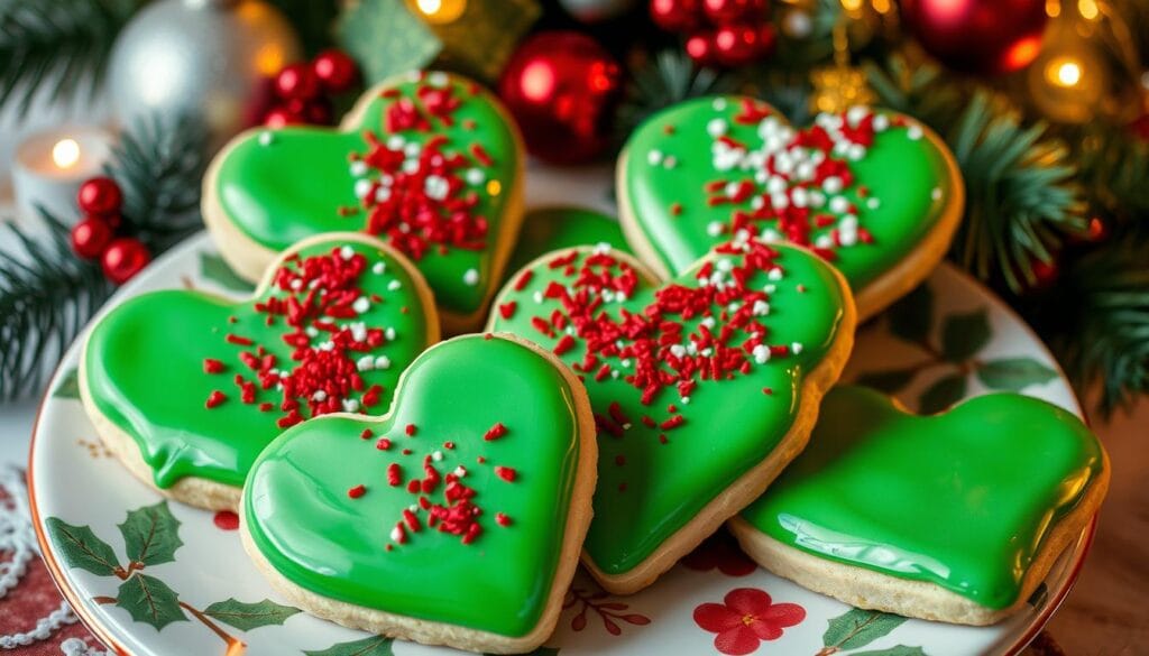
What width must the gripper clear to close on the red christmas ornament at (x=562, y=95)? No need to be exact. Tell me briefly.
It measures about 41 mm.

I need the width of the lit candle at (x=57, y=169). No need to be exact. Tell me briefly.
roughly 37 mm

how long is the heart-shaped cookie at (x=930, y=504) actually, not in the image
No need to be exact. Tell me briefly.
Maybe 92 mm.

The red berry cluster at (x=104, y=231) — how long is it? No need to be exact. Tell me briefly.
About 32 mm.

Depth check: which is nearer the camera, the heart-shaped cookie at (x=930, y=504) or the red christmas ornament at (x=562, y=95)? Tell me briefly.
The heart-shaped cookie is closer to the camera.

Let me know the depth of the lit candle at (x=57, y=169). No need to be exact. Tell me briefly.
Its depth is about 588 mm.

